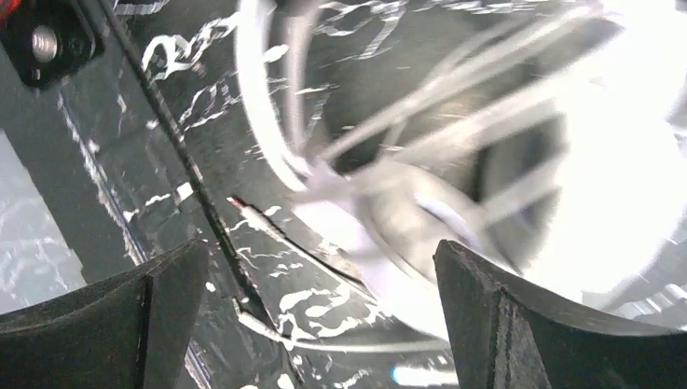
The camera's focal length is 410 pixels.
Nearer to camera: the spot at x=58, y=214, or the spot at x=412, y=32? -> spot at x=412, y=32
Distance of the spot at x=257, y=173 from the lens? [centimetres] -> 28.9
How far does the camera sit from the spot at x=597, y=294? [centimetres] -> 26.5
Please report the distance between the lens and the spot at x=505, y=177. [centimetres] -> 26.5
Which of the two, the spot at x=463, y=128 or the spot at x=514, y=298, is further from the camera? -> spot at x=463, y=128
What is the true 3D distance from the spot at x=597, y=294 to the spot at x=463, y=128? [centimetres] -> 14.1
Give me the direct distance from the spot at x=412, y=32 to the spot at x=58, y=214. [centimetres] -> 30.1
